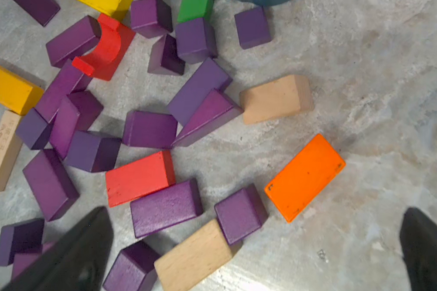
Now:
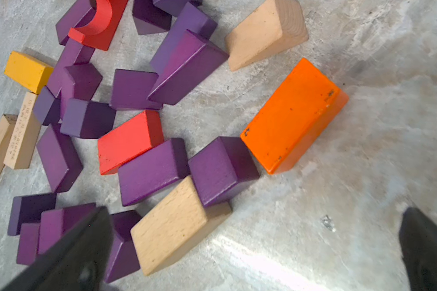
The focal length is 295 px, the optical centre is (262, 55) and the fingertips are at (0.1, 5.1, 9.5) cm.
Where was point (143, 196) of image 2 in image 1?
[156, 230]
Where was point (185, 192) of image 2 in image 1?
[211, 232]
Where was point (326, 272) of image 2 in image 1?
out of view
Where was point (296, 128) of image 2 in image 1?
[312, 188]
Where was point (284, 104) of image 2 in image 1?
[302, 168]
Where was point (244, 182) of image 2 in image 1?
[261, 225]
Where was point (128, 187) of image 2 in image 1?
[141, 221]
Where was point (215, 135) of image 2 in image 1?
[229, 179]
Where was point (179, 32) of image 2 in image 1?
[204, 86]
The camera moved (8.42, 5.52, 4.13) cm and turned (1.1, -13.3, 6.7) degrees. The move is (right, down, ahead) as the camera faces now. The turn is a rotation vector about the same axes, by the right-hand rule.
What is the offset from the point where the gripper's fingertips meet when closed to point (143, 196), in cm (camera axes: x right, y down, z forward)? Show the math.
Same point in image 1: (156, 230)
Lens distortion: small
Without the rotation = (156, 230) rotated by (-1.1, 13.3, -6.7) degrees = (248, 236)
Disparity in x = 248 - 143 = 105 px
Pixels from centre = 248 - 262 = -14 px
Depth = (focal length * move right - pixels from centre * move ahead) / disparity = (295 * 8.42 - (-14) * 4.13) / 105 = (2483.9 - (-57.82)) / 105 = 2541.72 / 105 = 24.2 cm
Right of the camera ~ -9.8 cm
Down from the camera ~ 10.8 cm
Offset = (right, down, depth) - fingertips = (-9.8, 10.8, 24.2) - (0.1, 5.1, 9.5) = (-9.9, 5.7, 14.7) cm
Between the fingers? no
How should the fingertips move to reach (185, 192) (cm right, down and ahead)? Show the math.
Same point in image 1: (211, 232)
Lens distortion: small
Without the rotation = (211, 232) rotated by (-1.1, 13.3, -6.7) degrees = (301, 240)
Disparity in x = 301 - 185 = 116 px
Pixels from centre = 301 - 262 = 39 px
Depth = (focal length * move right - pixels from centre * move ahead) / disparity = (295 * 8.42 - 39 * 4.13) / 116 = (2483.9 - 161.07) / 116 = 2322.83 / 116 = 20.0 cm
Right of the camera ~ -5.2 cm
Down from the camera ~ 8.6 cm
Offset = (right, down, depth) - fingertips = (-5.2, 8.6, 20.0) - (0.1, 5.1, 9.5) = (-5.3, 3.5, 10.5) cm
Between the fingers? no
